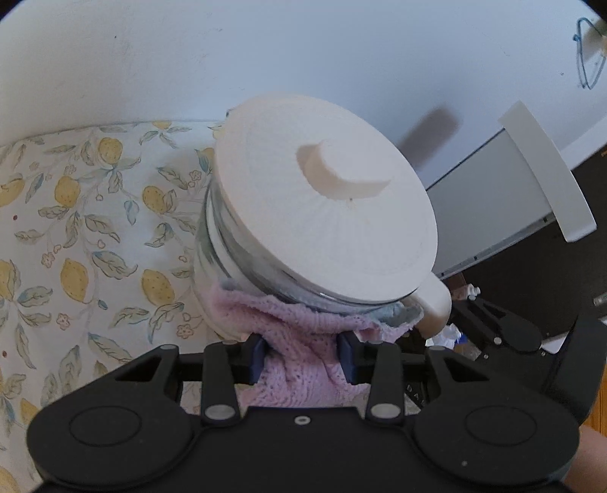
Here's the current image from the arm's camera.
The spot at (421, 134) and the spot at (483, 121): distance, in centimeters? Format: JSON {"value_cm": 20.4}
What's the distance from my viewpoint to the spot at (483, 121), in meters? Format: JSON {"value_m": 0.550}
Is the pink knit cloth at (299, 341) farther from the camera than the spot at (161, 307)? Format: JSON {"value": false}
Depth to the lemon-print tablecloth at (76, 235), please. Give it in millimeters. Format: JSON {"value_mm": 214}
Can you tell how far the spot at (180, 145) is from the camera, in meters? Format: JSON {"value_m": 0.311}
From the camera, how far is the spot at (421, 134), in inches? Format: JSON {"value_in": 21.9}
